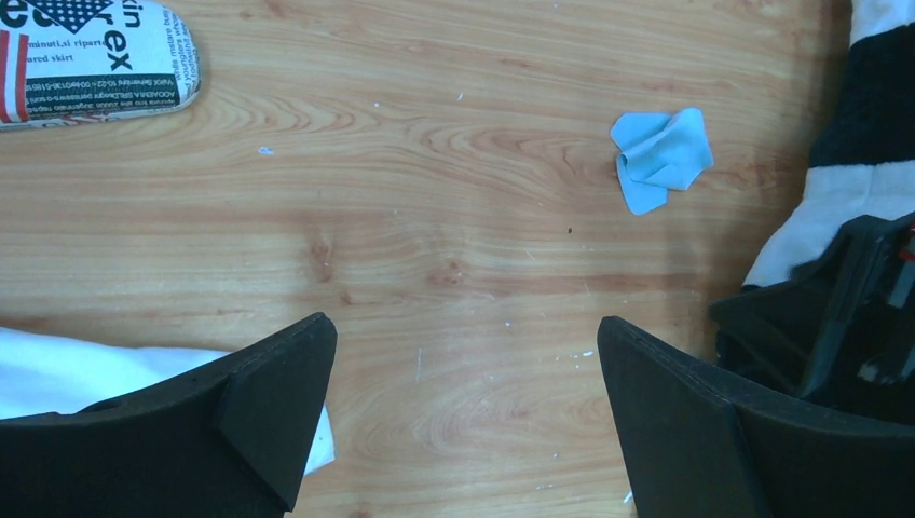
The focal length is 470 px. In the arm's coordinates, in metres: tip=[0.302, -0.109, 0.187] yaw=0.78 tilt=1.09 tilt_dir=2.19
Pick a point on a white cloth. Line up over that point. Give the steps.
White cloth: pixel (62, 372)
Spot straight below the gripper: (388, 336)
Offset right in the picture ≈ -0.167 m
Offset up in the picture ≈ -0.025 m
Picture right, in the arm's axes = (cos(yaw), sin(yaw)) = (cos(0.78), sin(0.78)) = (0.711, 0.703)
Picture up, in the arm's axes = (-sin(yaw), cos(yaw)) = (-0.703, 0.711)
Move = offset right × picture right + offset up × picture up = -0.167 × (0.711, 0.703) + (-0.025) × (-0.703, 0.711) = (-0.101, -0.135) m
New position = tip + move = (0.302, -0.109) + (-0.101, -0.135) = (0.201, -0.244) m
Distance to move = √((-0.101)² + (-0.135)²) = 0.169 m
Lined up before moving (within 0.02 m)? 0.169 ≥ 0.02, so no
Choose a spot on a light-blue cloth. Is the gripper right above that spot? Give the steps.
Light-blue cloth: pixel (661, 140)
Spot straight below the gripper: (388, 336)
Offset right in the picture ≈ 0.212 m
Offset up in the picture ≈ 0.164 m
Picture right, in the arm's axes = (cos(yaw), sin(yaw)) = (cos(0.78), sin(0.78)) = (0.711, 0.703)
Picture up, in the arm's axes = (-sin(yaw), cos(yaw)) = (-0.703, 0.711)
Move = offset right × picture right + offset up × picture up = 0.212 × (0.711, 0.703) + 0.164 × (-0.703, 0.711) = (0.035, 0.266) m
New position = tip + move = (0.302, -0.109) + (0.035, 0.266) = (0.337, 0.157) m
Distance to move = √(0.035² + 0.266²) = 0.268 m
Lined up (within 0.02 m)? 0.268 ≥ 0.02, so no
